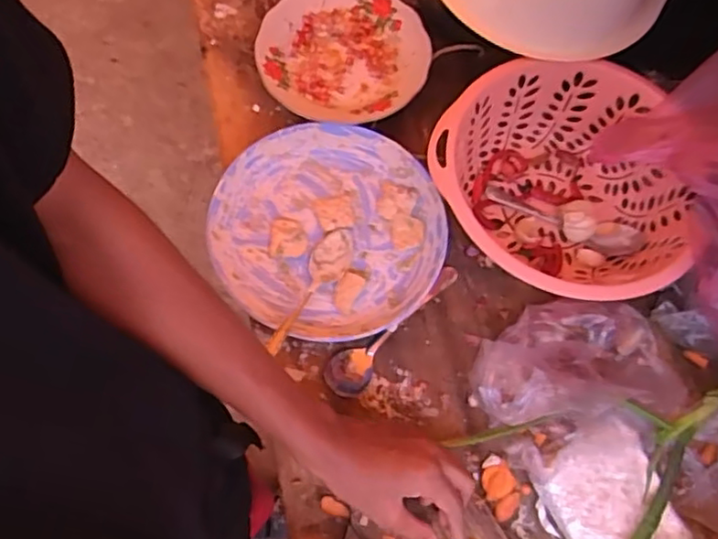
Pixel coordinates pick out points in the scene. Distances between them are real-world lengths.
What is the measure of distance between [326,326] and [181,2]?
140.2 centimetres

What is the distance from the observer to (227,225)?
2.021ft

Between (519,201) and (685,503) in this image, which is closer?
(685,503)

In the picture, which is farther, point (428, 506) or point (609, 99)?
point (609, 99)

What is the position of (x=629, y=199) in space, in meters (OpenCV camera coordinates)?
(0.270, -0.070, 0.645)

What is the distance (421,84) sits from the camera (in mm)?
668

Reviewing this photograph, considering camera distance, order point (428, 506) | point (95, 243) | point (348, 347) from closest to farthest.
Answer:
point (95, 243)
point (428, 506)
point (348, 347)

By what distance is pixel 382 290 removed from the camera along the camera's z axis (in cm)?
61.3

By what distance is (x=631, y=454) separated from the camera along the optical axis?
1.741ft

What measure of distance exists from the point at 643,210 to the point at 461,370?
9.49 inches

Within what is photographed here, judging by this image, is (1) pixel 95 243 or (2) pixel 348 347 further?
(2) pixel 348 347

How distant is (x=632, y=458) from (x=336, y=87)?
462mm

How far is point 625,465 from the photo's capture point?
530 millimetres

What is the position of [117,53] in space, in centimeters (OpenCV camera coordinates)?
(-63.8, -57.0, 165.4)

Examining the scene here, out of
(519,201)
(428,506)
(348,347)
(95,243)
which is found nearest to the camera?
(95,243)

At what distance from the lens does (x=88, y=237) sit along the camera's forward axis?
0.337 m

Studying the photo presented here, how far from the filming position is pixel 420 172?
0.638 m

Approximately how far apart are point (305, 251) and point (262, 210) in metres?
0.064

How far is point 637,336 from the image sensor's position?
0.590 m

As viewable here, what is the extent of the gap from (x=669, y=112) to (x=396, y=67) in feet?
0.894

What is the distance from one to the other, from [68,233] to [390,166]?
0.377 m

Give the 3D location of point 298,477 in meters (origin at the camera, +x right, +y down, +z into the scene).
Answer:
(-0.053, 0.181, 0.542)

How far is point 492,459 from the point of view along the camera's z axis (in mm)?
556
